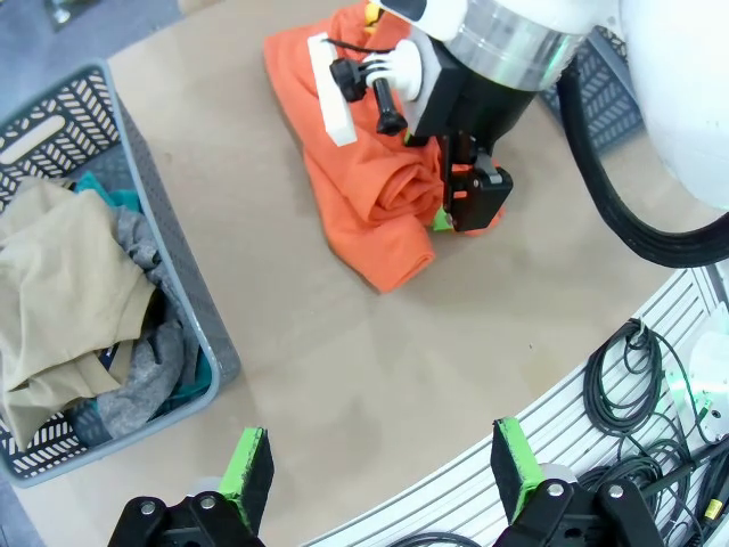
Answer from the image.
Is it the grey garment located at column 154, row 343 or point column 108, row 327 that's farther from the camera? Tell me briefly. I'd go with the grey garment located at column 154, row 343.
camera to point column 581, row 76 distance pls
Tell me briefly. 14.4 inches, roughly.
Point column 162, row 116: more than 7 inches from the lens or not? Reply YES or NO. YES.
